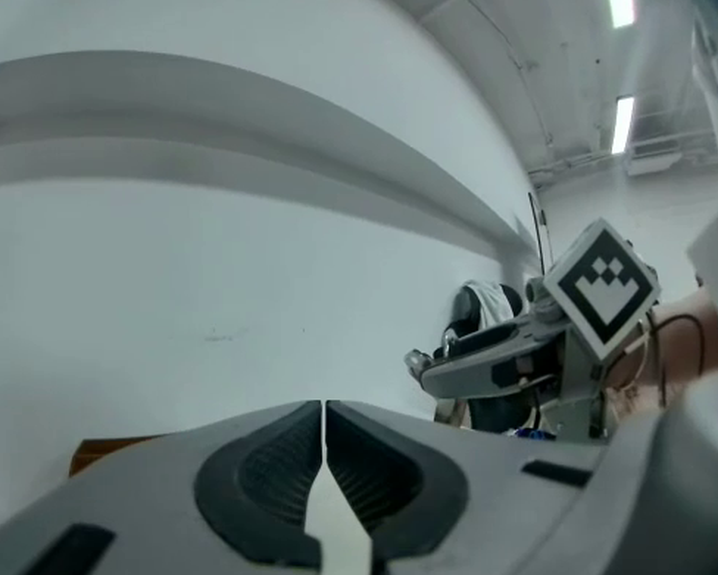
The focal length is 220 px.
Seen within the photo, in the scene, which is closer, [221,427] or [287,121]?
[221,427]

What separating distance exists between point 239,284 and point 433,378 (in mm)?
360

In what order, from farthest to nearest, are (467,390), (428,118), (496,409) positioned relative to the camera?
(496,409) → (428,118) → (467,390)

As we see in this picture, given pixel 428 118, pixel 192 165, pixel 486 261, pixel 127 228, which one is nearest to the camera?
pixel 127 228

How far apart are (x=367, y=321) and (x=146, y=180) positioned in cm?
59.2

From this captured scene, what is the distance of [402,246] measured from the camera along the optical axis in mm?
727

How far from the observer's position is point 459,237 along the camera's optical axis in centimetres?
105.8

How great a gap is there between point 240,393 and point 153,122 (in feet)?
1.892

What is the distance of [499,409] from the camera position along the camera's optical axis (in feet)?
2.664

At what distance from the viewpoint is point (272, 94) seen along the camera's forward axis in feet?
1.026

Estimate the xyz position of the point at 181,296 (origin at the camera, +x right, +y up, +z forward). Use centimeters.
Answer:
(-30.3, -1.6, 30.7)

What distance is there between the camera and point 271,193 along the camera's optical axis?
0.437 metres

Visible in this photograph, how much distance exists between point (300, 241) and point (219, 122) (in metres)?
0.321

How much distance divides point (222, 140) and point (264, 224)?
0.212 metres

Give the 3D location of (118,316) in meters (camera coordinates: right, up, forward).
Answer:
(-0.382, -0.049, 0.230)

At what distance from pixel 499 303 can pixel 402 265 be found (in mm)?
488

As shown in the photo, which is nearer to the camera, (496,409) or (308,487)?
(308,487)

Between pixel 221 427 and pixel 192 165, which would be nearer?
pixel 221 427

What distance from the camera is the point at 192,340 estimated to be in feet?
1.023

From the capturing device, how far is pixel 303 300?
471 millimetres

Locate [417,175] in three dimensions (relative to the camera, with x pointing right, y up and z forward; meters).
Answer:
(0.195, 0.358, 0.678)

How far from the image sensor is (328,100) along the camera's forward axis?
35.5 centimetres

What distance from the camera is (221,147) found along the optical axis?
0.362m
